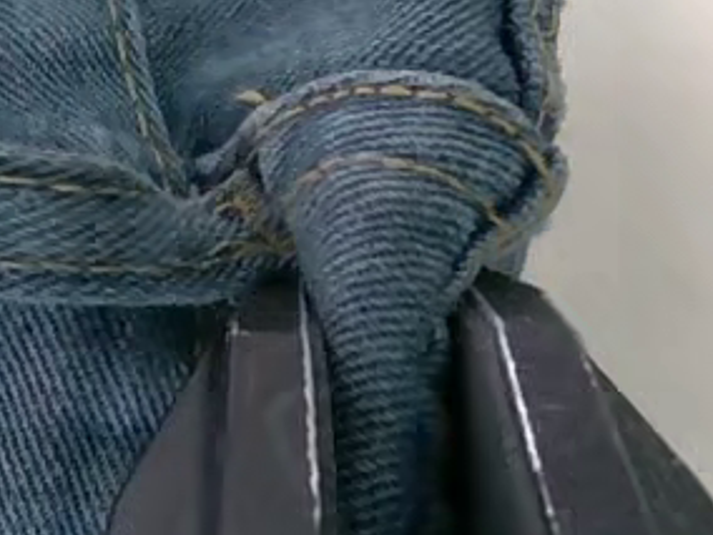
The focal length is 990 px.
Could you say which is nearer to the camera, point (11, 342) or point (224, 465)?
point (224, 465)

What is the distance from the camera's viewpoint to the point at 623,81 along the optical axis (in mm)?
128

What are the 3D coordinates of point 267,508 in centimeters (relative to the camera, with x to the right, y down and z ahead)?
(-0.6, 1.5, 6.2)

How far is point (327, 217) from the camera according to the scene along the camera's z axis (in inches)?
3.19

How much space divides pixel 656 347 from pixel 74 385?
2.67 inches

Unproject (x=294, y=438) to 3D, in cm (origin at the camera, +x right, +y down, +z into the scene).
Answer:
(-0.4, 1.1, 6.6)

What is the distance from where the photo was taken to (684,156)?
0.410 ft

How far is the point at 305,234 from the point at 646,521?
0.114ft

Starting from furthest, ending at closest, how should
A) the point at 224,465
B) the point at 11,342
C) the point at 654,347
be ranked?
1. the point at 654,347
2. the point at 11,342
3. the point at 224,465

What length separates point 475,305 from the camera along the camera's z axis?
8.0 cm

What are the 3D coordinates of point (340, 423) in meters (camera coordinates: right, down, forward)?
(-0.001, 0.011, 0.074)

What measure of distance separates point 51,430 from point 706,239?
7.9 centimetres

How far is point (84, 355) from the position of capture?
88 millimetres

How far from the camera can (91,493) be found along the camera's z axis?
8.7cm

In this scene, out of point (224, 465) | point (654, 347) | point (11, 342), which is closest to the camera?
point (224, 465)

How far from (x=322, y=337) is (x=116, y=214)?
0.024 metres

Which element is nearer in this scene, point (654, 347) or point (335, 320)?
point (335, 320)

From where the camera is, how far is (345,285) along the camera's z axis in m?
0.079

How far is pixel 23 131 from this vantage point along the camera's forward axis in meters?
0.096

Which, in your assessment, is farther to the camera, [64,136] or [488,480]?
[64,136]

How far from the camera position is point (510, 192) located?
0.087 m

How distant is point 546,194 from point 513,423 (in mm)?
28

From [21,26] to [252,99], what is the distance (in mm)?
28
